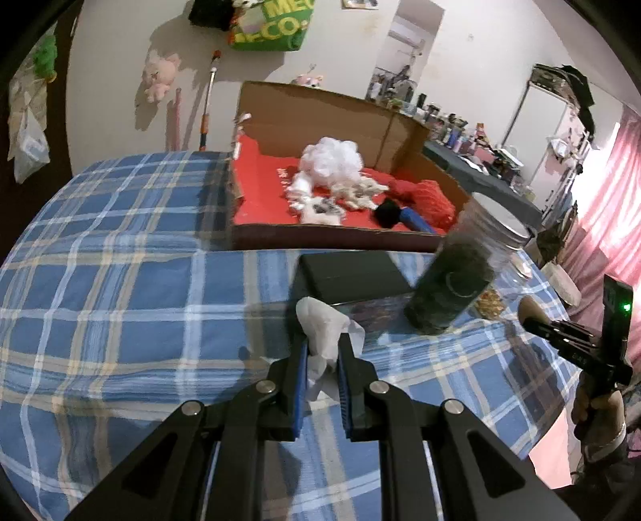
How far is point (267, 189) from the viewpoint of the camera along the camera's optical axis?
30.7cm

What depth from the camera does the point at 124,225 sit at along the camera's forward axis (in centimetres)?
20.4

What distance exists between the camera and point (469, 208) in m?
0.152

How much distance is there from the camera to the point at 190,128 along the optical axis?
0.961 metres

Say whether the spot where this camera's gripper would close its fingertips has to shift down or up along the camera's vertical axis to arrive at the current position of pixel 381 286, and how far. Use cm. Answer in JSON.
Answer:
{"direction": "up", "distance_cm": 3.0}

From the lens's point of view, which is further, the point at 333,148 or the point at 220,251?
the point at 333,148

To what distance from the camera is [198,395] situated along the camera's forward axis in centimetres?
12.5

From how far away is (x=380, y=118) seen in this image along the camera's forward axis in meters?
0.384

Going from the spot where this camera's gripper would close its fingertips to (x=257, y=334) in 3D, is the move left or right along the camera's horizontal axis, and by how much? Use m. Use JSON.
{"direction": "left", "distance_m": 0.046}

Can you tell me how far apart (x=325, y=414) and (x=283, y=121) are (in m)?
0.417

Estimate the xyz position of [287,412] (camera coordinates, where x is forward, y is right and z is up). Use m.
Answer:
(0.072, -0.011, -0.044)

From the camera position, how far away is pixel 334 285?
0.135m

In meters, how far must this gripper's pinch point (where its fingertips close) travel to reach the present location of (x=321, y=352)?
0.020

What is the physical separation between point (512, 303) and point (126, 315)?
46.9 centimetres

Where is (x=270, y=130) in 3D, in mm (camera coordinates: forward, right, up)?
(359, -86, 252)

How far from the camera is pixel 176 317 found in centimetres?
15.9

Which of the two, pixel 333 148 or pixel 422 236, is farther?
pixel 333 148

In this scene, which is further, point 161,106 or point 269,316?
point 161,106

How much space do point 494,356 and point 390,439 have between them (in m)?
0.238

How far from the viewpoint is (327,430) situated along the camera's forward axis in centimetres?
13.7

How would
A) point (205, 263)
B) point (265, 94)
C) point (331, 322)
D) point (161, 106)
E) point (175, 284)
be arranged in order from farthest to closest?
point (161, 106) → point (265, 94) → point (205, 263) → point (175, 284) → point (331, 322)

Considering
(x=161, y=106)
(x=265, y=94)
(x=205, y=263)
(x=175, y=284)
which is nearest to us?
(x=175, y=284)

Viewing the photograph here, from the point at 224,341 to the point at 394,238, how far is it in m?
0.193

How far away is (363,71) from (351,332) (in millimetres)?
1417

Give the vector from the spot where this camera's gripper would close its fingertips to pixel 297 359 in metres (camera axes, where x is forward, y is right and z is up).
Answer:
(-0.034, -0.010, 0.002)

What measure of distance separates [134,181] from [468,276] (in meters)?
0.424

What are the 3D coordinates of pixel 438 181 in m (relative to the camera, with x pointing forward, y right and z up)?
(0.392, 0.218, 0.179)
